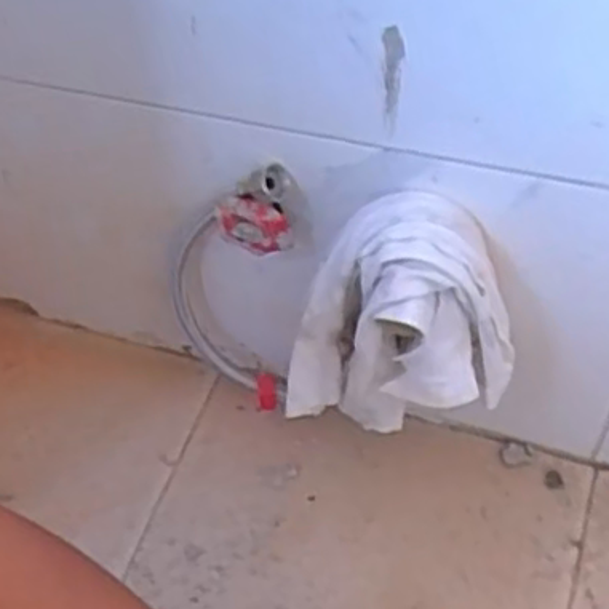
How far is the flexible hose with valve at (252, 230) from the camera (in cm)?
65.9
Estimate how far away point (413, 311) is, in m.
0.531
